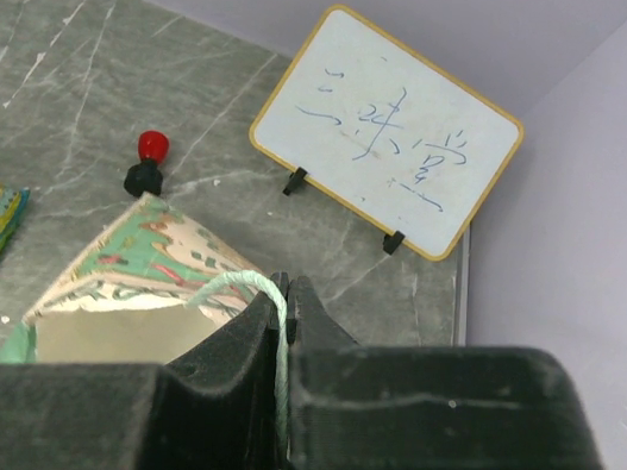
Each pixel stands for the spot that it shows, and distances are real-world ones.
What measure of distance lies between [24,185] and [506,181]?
0.626 meters

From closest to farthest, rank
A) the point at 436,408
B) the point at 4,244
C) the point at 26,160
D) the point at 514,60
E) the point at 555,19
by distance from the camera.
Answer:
the point at 436,408, the point at 4,244, the point at 26,160, the point at 555,19, the point at 514,60

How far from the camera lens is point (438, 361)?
0.039 m

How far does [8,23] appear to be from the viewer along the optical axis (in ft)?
1.914

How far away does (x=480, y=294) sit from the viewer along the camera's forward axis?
2.141 ft

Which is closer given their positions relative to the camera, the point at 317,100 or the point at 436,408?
the point at 436,408

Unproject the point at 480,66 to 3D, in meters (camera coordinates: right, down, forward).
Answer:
(0.234, -0.238, 0.653)

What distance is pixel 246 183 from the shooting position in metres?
0.593

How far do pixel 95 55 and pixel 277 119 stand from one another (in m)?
0.259

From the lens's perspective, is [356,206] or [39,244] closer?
[39,244]

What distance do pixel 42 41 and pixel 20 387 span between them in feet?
2.278

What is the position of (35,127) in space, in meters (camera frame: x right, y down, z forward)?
(-0.325, -0.125, 0.535)

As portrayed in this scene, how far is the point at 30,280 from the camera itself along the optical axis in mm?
467

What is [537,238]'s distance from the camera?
57.7cm

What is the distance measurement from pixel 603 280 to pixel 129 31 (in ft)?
2.156

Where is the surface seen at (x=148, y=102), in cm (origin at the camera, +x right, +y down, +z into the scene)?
(-21.4, -17.1, 59.8)

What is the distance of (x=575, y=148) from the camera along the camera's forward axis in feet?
1.847

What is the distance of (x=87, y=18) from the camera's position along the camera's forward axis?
0.624 meters

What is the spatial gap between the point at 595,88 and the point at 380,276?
1.138 ft

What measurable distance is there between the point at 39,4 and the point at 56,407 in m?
0.746

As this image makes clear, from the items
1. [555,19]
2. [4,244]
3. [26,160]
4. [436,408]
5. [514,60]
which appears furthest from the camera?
[514,60]

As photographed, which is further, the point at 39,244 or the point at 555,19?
the point at 555,19

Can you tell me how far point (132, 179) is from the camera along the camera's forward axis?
51.4 cm
